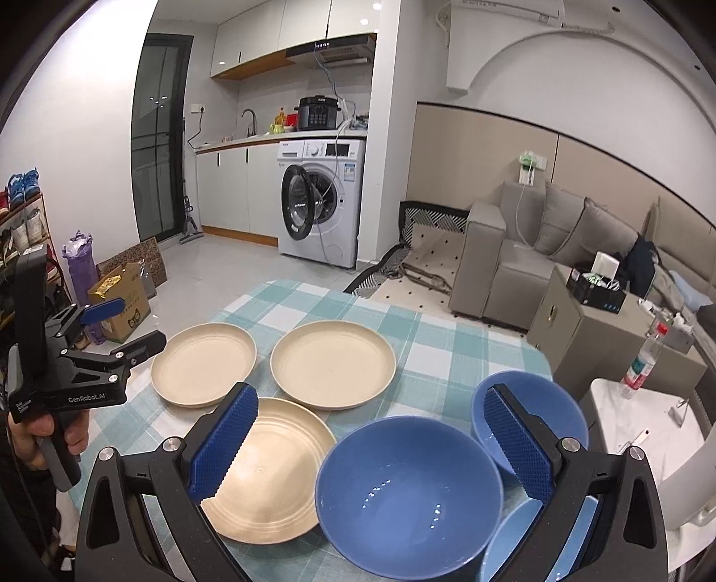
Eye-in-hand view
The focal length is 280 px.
the spot at (215, 212) camera range	2.19m
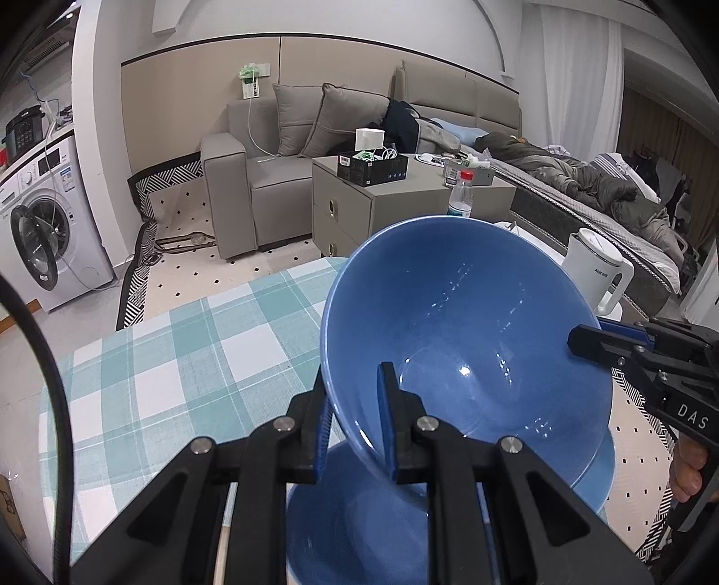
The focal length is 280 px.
the raised blue bowl at (468, 333) camera range	0.18m
